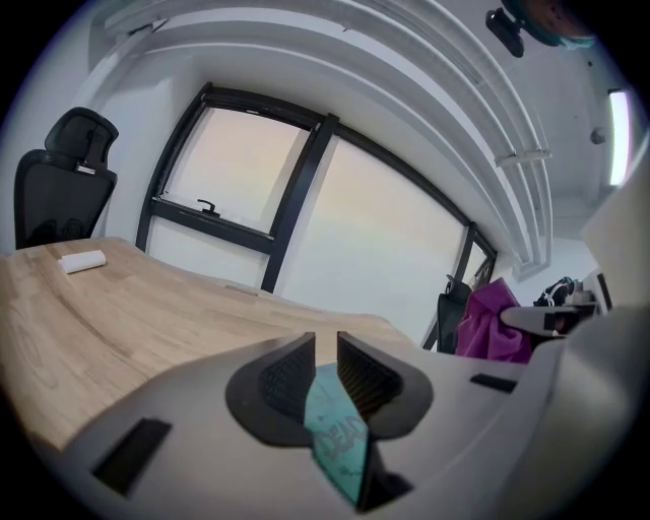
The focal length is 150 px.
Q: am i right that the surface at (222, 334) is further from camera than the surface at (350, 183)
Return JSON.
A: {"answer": false}
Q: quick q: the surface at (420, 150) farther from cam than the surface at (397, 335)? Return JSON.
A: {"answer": true}
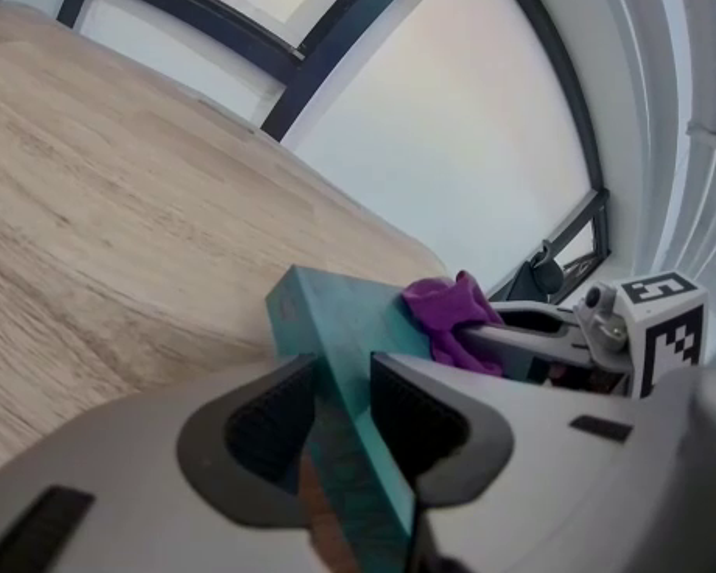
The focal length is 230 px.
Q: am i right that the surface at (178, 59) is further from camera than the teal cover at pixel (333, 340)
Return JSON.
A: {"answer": true}
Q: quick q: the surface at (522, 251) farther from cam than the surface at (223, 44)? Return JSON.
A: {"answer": true}
